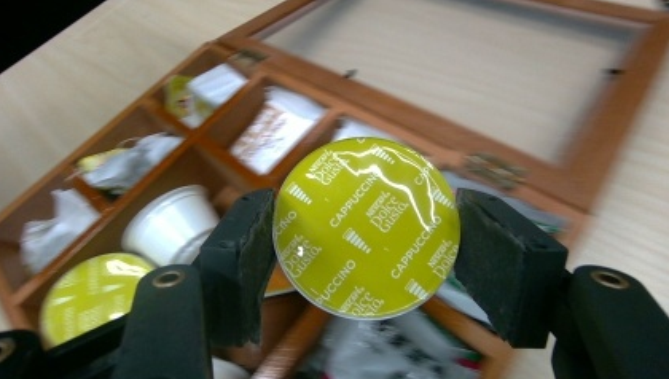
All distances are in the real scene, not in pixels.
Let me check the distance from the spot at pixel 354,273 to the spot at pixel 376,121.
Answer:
About 11.2 cm.
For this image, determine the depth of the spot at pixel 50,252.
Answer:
About 20.6 cm.
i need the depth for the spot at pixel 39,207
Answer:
About 21.3 cm.
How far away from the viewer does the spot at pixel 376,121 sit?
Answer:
About 18.2 cm.
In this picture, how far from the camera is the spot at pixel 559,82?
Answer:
About 23.6 cm.
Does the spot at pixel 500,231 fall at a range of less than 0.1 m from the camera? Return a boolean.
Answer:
True
